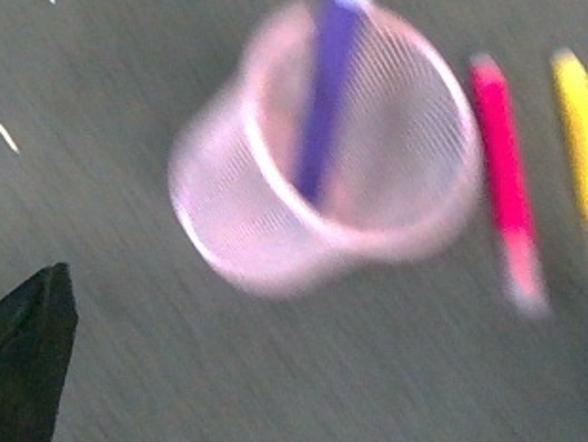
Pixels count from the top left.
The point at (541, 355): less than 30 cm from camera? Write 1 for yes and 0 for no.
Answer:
0
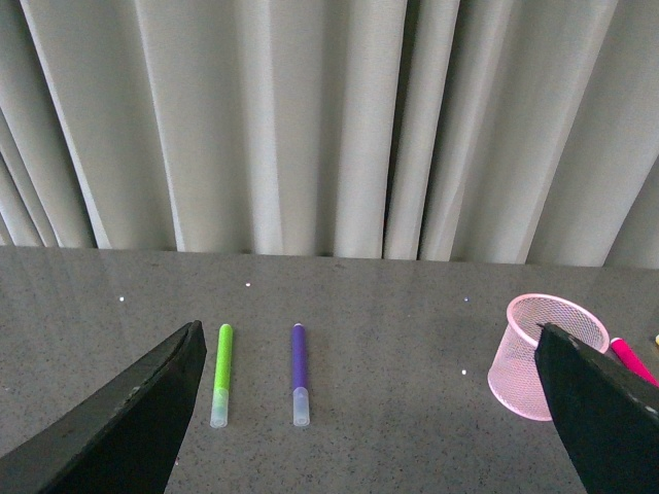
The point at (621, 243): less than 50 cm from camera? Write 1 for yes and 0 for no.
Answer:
0
